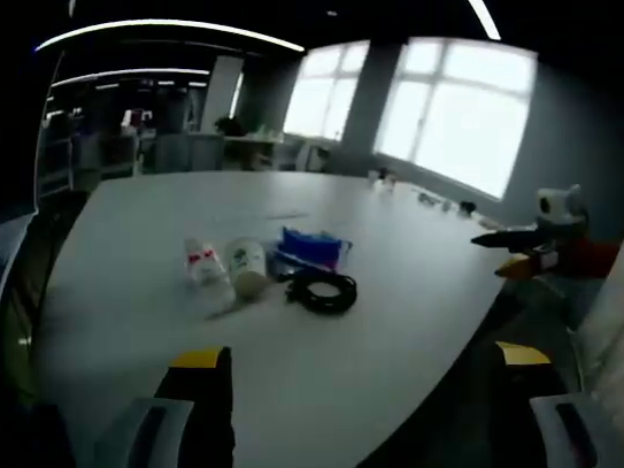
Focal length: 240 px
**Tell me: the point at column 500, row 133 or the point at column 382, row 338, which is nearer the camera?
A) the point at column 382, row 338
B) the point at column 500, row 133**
A)

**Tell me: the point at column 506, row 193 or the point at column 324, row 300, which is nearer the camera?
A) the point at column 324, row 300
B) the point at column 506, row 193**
A)

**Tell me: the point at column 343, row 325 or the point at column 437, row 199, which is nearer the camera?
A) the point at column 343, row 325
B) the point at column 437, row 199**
A)

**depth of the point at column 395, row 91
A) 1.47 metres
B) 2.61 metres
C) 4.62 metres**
B)

